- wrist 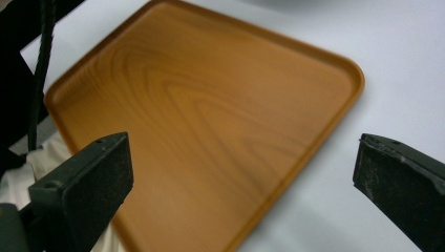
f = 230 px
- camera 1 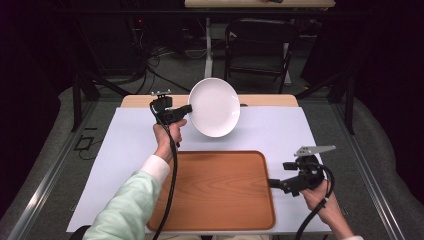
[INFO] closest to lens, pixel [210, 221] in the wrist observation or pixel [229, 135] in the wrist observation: pixel [210, 221] in the wrist observation
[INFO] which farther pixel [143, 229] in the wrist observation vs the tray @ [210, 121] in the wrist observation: the tray @ [210, 121] in the wrist observation
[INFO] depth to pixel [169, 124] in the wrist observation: 25.9 cm
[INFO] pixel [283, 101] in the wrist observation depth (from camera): 22.8 cm
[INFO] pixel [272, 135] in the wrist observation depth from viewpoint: 21.4 cm
